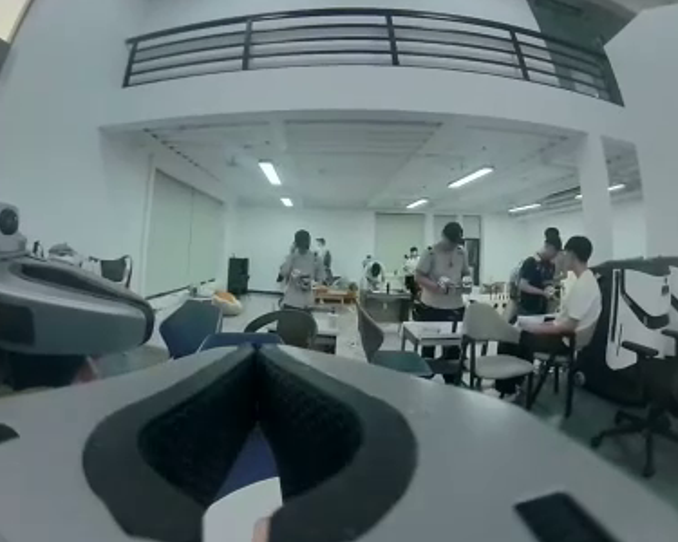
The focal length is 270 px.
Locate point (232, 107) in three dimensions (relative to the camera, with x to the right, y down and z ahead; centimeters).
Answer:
(-98.7, -160.0, 221.6)

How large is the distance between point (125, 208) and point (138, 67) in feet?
6.461

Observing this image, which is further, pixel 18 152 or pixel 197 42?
pixel 197 42

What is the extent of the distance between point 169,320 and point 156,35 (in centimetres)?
357.9

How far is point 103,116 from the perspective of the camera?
2044 millimetres

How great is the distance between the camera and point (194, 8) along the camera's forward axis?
2.247m

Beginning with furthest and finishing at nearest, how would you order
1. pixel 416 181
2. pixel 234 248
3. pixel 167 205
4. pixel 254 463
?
pixel 234 248 → pixel 416 181 → pixel 167 205 → pixel 254 463

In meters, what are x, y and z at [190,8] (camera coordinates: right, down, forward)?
(-1.798, -3.554, 2.240)

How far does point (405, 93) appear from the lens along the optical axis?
2.374 m

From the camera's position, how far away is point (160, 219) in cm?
394.7

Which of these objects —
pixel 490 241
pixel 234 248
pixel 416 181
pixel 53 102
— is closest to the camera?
pixel 53 102

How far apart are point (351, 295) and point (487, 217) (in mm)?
4835

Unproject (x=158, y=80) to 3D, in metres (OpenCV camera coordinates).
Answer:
(-2.043, -2.229, 2.218)

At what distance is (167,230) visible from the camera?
428.0cm

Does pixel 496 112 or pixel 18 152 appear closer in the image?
pixel 18 152

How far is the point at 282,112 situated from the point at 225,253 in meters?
5.358

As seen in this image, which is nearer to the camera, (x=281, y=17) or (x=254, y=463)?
(x=254, y=463)

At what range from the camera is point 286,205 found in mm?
7136

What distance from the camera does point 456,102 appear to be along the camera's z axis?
2434 millimetres

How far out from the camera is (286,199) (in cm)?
680.8

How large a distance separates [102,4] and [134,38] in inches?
25.82

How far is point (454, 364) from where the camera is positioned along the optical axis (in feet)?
9.329

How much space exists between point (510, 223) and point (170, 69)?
9657 mm
